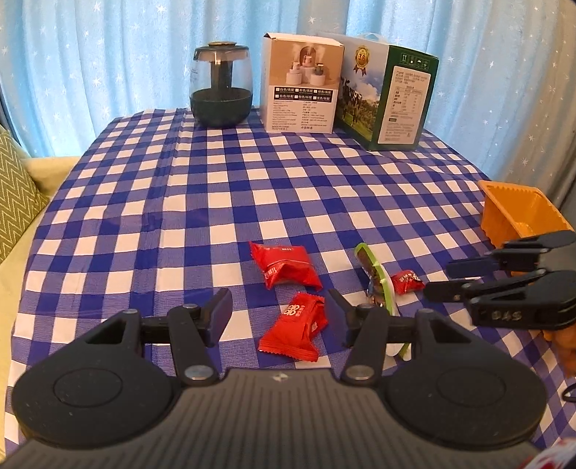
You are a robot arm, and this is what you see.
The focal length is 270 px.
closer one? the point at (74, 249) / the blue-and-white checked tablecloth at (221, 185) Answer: the point at (74, 249)
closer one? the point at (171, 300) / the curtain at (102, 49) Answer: the point at (171, 300)
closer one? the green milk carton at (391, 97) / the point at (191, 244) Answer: the point at (191, 244)
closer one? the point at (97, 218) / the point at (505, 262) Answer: the point at (505, 262)
